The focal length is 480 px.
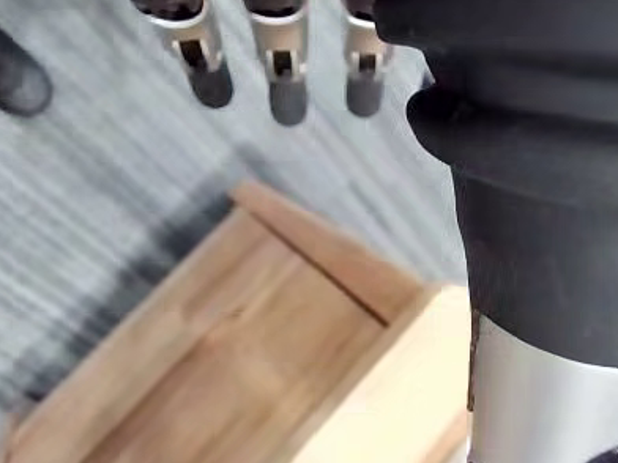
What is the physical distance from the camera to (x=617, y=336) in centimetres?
5.9

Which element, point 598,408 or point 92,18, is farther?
point 92,18

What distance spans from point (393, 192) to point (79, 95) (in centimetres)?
45.3

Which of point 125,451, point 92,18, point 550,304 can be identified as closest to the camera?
point 550,304

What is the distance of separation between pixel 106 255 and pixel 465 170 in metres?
0.609

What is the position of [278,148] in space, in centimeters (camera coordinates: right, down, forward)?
(-4.1, -11.2, 65.1)

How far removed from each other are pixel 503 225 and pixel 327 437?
21.7 centimetres

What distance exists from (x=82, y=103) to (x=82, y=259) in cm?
18.8

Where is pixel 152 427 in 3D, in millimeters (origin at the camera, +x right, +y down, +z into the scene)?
(-114, 144, 368)

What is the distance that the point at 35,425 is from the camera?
52.7 cm

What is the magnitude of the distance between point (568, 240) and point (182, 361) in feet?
1.252

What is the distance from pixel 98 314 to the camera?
62.8cm

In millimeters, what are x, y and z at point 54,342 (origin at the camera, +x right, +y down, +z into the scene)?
(-314, 137, 620)

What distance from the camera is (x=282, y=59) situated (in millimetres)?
178

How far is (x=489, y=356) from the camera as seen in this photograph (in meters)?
0.080

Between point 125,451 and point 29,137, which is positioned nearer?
point 125,451

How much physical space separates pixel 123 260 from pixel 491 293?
604mm

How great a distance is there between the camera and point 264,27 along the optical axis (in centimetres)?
15.6

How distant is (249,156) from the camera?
63.8cm

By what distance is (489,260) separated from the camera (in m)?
0.072

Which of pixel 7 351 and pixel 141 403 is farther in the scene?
pixel 7 351

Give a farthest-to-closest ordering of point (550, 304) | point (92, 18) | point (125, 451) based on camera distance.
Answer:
1. point (92, 18)
2. point (125, 451)
3. point (550, 304)

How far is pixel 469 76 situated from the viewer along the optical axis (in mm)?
60
